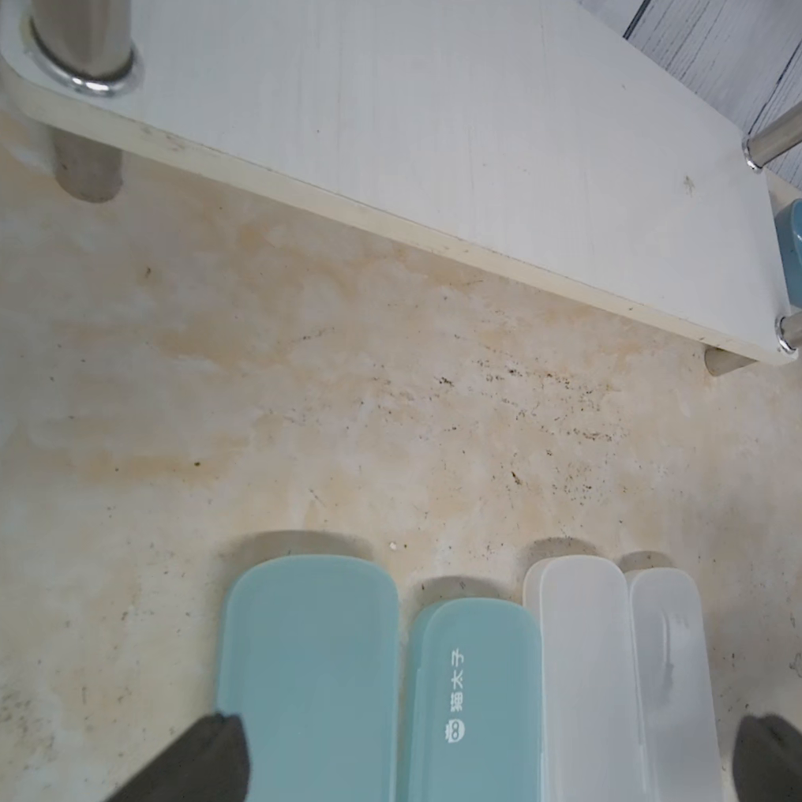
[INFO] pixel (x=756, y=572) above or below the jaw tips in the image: above
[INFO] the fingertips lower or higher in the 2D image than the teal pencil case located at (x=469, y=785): higher
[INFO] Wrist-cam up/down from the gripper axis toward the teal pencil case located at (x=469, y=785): down
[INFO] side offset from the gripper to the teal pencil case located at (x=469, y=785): left: 3 millimetres
